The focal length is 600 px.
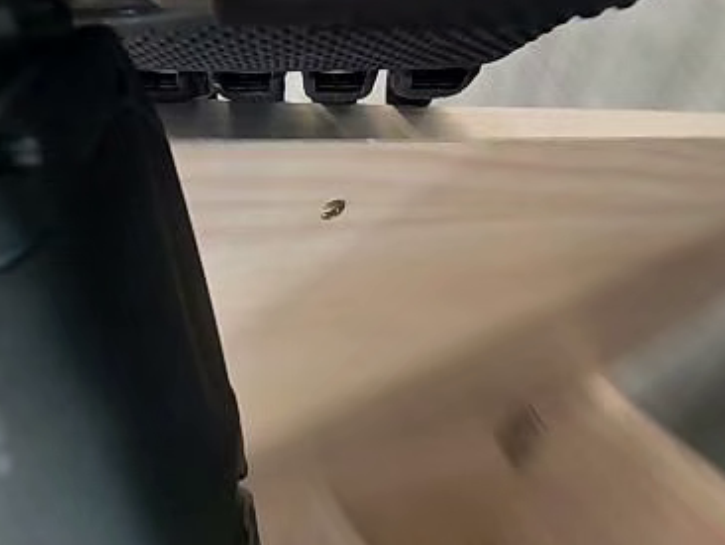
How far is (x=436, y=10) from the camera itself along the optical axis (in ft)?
0.215

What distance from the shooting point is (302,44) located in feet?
0.241

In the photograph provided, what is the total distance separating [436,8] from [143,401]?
0.173 feet

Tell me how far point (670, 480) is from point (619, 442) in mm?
56

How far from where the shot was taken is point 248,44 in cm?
7.3

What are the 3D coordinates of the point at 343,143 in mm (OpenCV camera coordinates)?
(-5, -31, 142)

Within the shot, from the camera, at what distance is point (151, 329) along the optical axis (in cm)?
6.3

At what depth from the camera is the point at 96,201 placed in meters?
0.054

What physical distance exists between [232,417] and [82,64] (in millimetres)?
49

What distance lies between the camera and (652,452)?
671mm

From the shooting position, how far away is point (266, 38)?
2.81 inches

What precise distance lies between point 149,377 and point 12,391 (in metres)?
0.013

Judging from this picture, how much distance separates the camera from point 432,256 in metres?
0.204

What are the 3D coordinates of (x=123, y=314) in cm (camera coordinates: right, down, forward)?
(-2.4, 0.4, 6.0)

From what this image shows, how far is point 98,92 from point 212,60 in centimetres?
2.7

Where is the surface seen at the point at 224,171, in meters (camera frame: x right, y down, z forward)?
(-0.028, -0.021, 0.121)

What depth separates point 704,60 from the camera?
704mm
